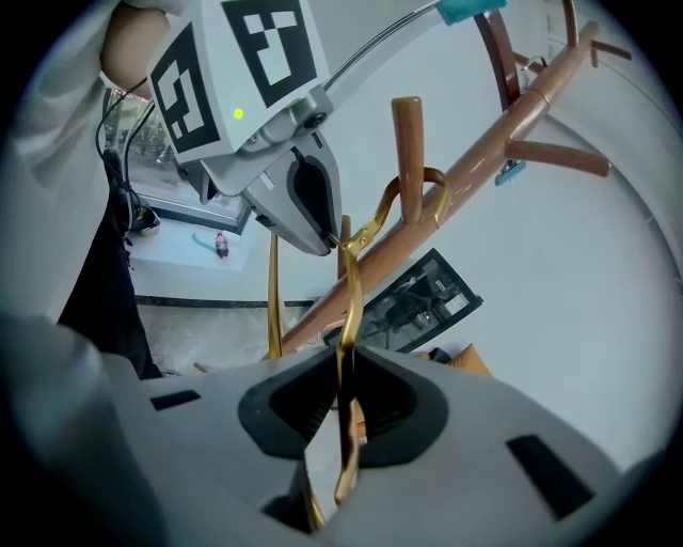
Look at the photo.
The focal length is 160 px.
> The spot at pixel column 308, row 123 is how far from the camera?
around 9 centimetres
> Between the spot at pixel column 399, row 236 and the spot at pixel column 347, row 234, which is at greater depth?
the spot at pixel column 347, row 234
> Does the camera see the spot at pixel column 450, row 173 from a shorter distance than the spot at pixel column 334, row 153? Write 1 for yes and 0 for no.
1
> Of the two, the spot at pixel column 282, row 297 and the spot at pixel column 424, row 338, which one is farther back?
the spot at pixel column 282, row 297
> I need the actual distance from the spot at pixel column 308, row 123 to the spot at pixel column 282, row 297, not the on-screen one.
around 116 centimetres
> What's the as-the-crow-flies distance from the spot at pixel column 347, row 234 to the spot at pixel column 424, row 338?
around 83 centimetres
> How far are the spot at pixel column 450, row 173 and the spot at pixel column 399, row 236 from each other?
around 7 centimetres
